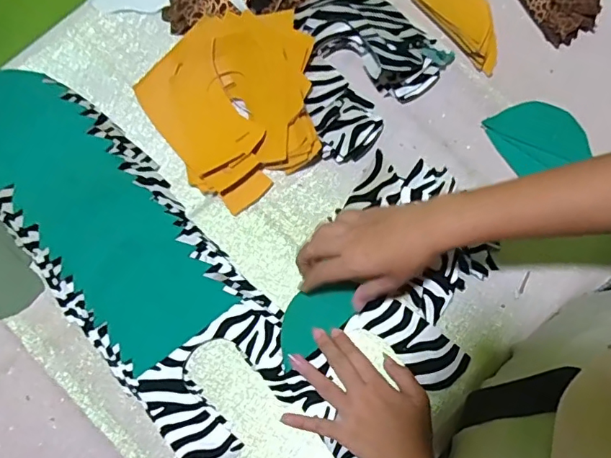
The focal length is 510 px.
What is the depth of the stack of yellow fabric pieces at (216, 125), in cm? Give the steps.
Endpoints: (168, 144), (312, 38)
Physical size ≈ 18.4 cm
Size in pixels = √((312 − 168)² + (144 − 38)²) = 179 px
Depth = focal length × physical size ÷ size in pixels = 510 × 18.4 ÷ 179 = 52.4 cm
